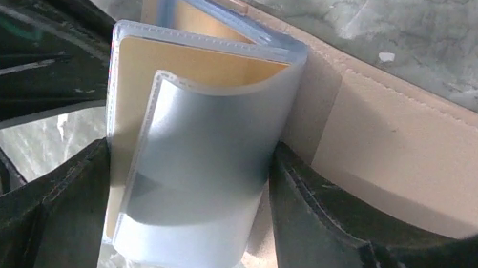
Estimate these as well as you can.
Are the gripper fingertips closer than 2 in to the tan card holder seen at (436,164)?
No
